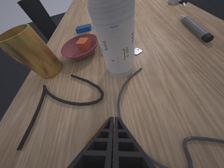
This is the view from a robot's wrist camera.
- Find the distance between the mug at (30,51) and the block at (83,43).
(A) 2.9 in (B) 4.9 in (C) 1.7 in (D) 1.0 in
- B
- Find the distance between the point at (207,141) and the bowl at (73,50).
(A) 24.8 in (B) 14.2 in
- B
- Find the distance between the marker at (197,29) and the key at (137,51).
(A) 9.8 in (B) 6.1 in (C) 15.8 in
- B
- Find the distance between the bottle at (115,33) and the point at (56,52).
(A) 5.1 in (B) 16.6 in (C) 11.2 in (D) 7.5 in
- C
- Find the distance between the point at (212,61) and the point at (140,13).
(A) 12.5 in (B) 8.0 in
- A
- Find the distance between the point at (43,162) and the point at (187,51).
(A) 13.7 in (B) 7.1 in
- A
